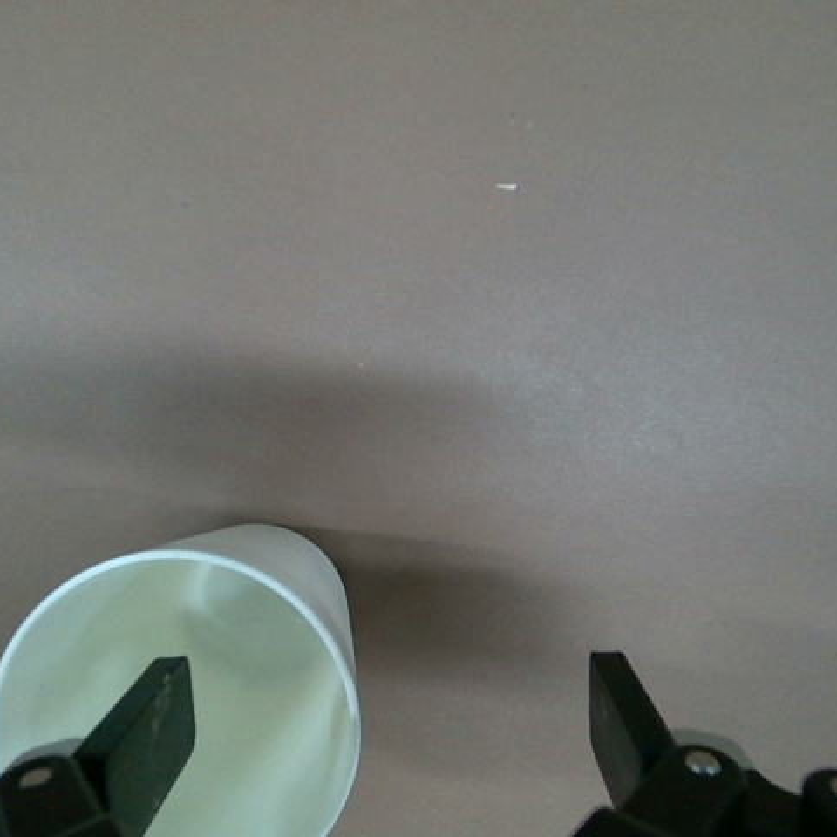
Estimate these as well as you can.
Question: Is the cup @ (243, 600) on the left or right of the gripper as seen in the photo?
Answer: Left

